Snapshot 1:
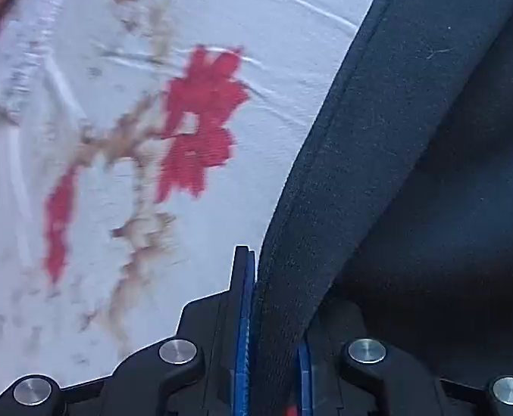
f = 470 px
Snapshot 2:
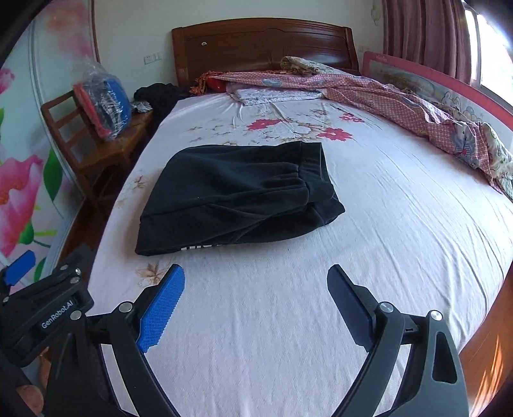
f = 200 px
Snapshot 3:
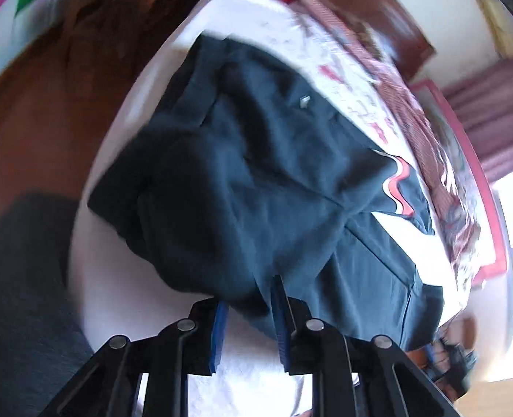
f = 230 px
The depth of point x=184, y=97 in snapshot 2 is 111.7cm.
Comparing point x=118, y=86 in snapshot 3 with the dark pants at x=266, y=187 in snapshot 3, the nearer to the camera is the dark pants at x=266, y=187 in snapshot 3.
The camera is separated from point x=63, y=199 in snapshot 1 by 48.1cm.
